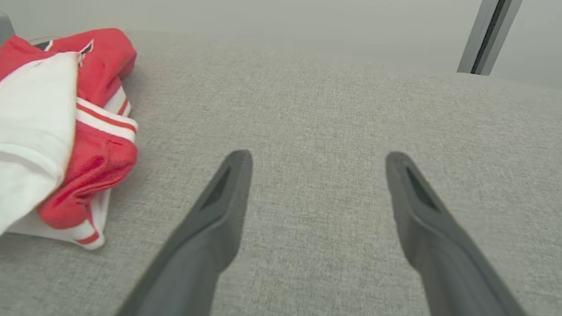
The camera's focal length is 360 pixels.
Q1. am i right that point column 409, row 184 is further from camera than point column 341, row 264
A1. no

Q2. What is the Euclidean distance between point column 315, row 80 and point column 360, row 231? Use a full sentence.
A2. The estimated distance from point column 360, row 231 to point column 315, row 80 is 0.187 meters.

Q3. For the log: distance between point column 409, row 184 and point column 515, row 217? Use a full sentence.
A3. distance from point column 409, row 184 to point column 515, row 217 is roughly 0.166 meters

Q4. closer one? point column 288, row 240 / point column 315, row 80
Use a full sentence.
A4. For point column 288, row 240 versus point column 315, row 80, closer to the camera is point column 288, row 240.

Q5. what depth is point column 293, row 244 at
Use a full sentence.
A5. From the viewpoint of this photo, point column 293, row 244 is 0.194 meters away.

Q6. Between point column 293, row 244 and point column 288, row 240, how far is it? Use a full sentence.
A6. The real-world distance between point column 288, row 240 and point column 293, row 244 is approximately 0.004 meters.

